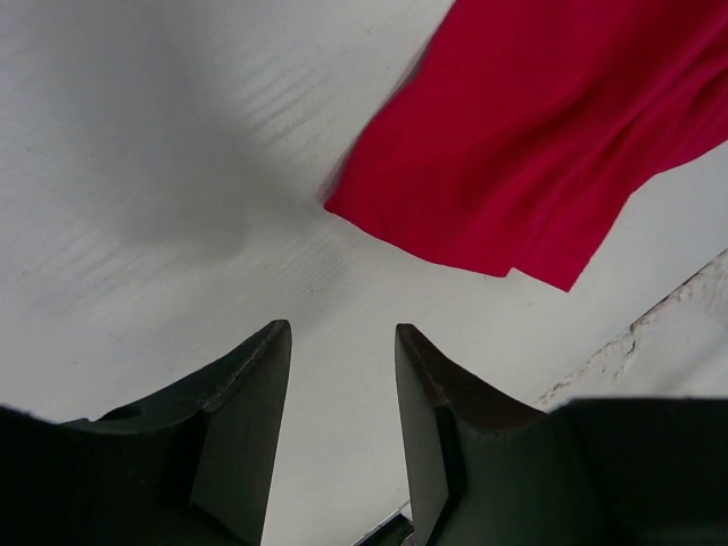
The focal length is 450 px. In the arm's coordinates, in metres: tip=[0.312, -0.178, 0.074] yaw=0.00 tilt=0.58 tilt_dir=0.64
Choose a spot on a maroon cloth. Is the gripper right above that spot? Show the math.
Maroon cloth: pixel (542, 108)
Where the gripper would land: (293, 268)
Offset right in the picture ≈ 0.103 m
Offset up in the picture ≈ 0.059 m
Picture right, in the arm's axes = (cos(yaw), sin(yaw)) = (cos(0.00), sin(0.00)) = (1.000, 0.000)
Picture up, in the arm's axes = (-sin(yaw), cos(yaw)) = (0.000, 1.000)
Move = offset right * picture right + offset up * picture up = 0.103 * (1.000, 0.000) + 0.059 * (0.000, 1.000) = (0.103, 0.059) m
Target = tip + move = (0.312, -0.178) + (0.103, 0.059) = (0.415, -0.119) m
Length of the move = sqrt(0.103^2 + 0.059^2) = 0.119 m
Lined up (within 0.02 m)? 0.119 >= 0.02, so no
